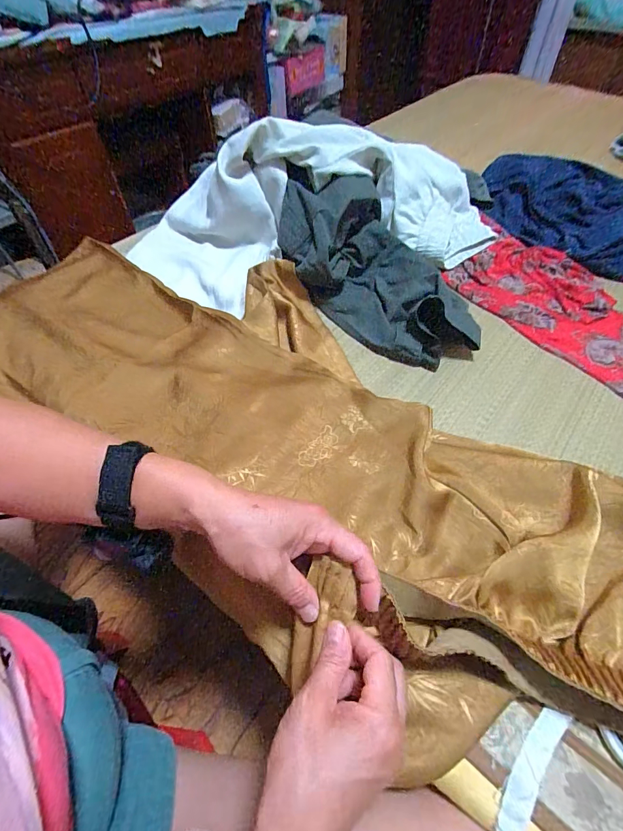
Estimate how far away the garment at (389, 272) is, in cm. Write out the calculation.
Opposite edges: (288, 164), (439, 364)
True size ≈ 36.3 cm
Apparent size = √((439 - 288)² + (364 - 164)²) = 251 px
Focal length ≈ 380 px
Depth = focal length × true size / apparent size = 380 × 36.3 / 251 = 55.0 cm
